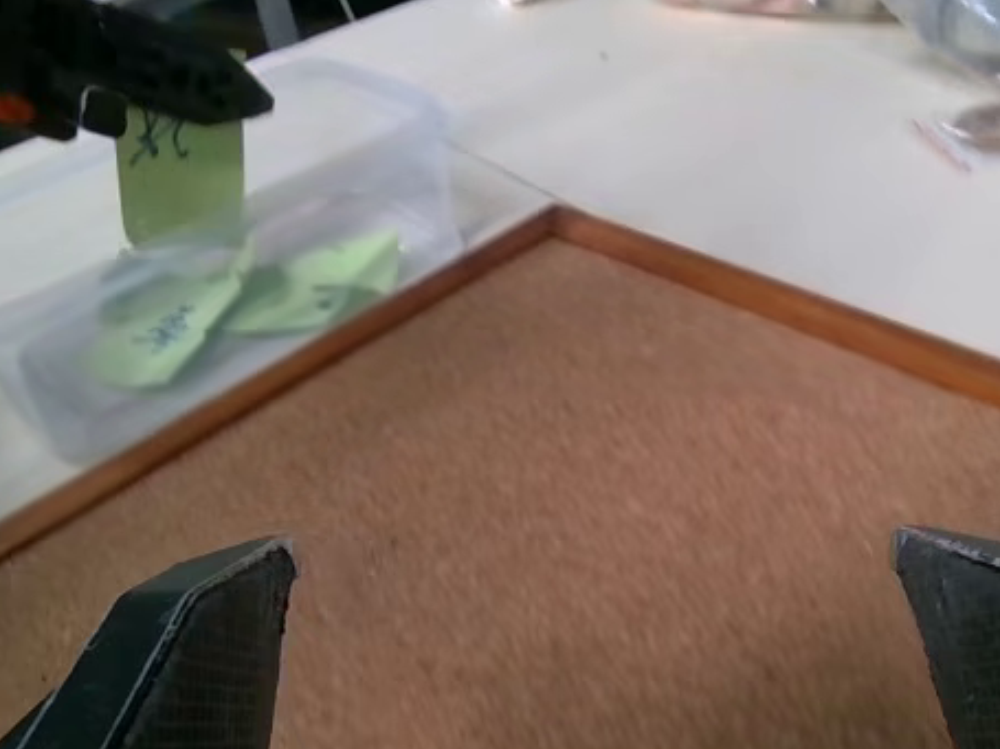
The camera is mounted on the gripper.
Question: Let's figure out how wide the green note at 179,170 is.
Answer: 4.6 centimetres.

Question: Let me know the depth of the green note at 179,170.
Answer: 32.8 centimetres.

